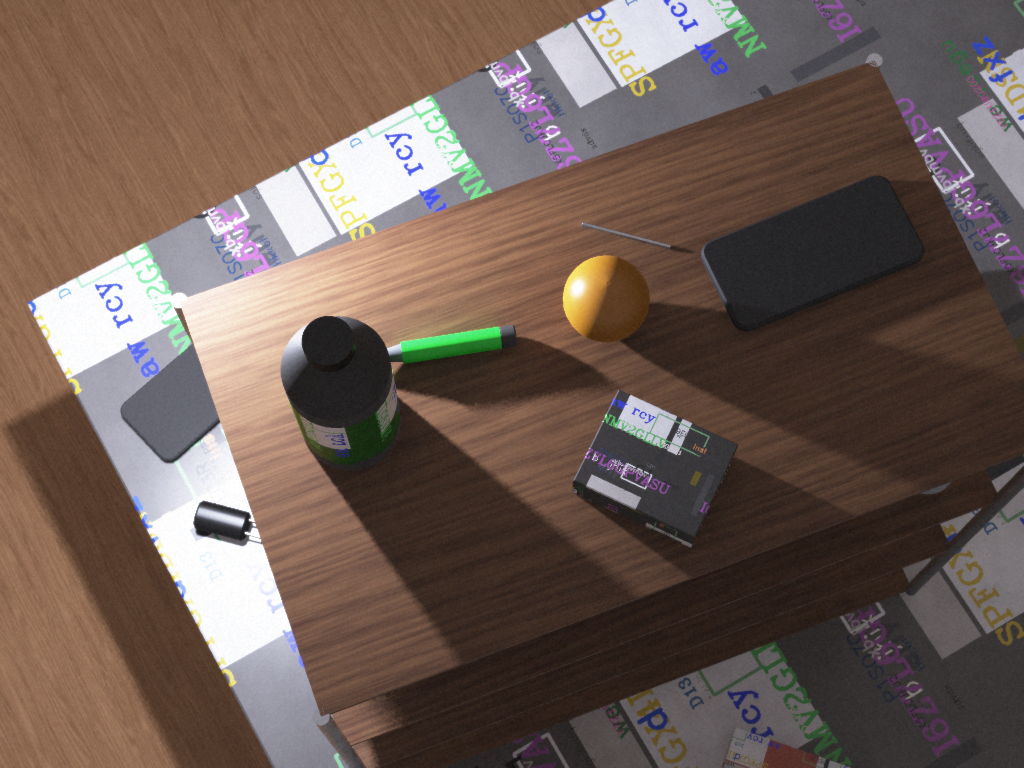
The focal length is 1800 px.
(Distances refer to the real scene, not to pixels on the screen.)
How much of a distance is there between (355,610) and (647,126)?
783 millimetres

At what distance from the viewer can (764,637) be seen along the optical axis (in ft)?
5.286

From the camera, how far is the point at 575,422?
118.3 cm

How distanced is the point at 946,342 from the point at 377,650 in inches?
16.80

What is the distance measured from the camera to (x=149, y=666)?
7.481 feet

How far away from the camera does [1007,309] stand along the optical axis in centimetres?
171.5

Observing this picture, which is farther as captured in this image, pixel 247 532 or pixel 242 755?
pixel 242 755

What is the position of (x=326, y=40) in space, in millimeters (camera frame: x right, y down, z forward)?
(-263, -488, 2561)

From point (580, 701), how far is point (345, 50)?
1.258 metres

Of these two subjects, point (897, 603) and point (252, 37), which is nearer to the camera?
point (897, 603)

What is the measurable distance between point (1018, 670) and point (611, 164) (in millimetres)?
667

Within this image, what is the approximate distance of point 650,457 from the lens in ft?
3.762

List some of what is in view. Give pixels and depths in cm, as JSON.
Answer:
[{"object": "phone", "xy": [812, 253], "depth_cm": 121.2}, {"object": "marker", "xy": [454, 344], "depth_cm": 118.5}]

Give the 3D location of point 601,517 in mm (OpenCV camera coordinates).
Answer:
(58, 86, 1163)

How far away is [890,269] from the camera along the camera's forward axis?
120.8 centimetres

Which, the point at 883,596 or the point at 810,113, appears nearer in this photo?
the point at 810,113

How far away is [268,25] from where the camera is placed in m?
2.569

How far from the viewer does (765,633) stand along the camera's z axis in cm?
161.2
